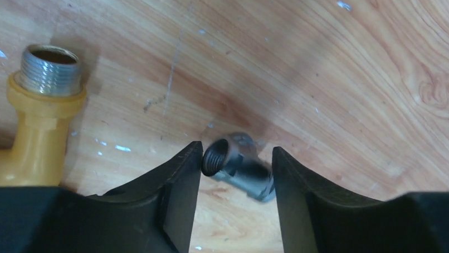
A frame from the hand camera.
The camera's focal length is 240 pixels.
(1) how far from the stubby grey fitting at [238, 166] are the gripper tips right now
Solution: About 1.5 centimeters.
